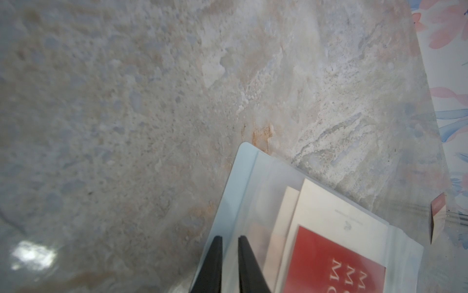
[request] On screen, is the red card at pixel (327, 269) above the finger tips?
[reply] no
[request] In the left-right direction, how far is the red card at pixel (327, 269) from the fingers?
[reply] 76 millimeters right
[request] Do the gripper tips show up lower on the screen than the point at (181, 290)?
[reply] no
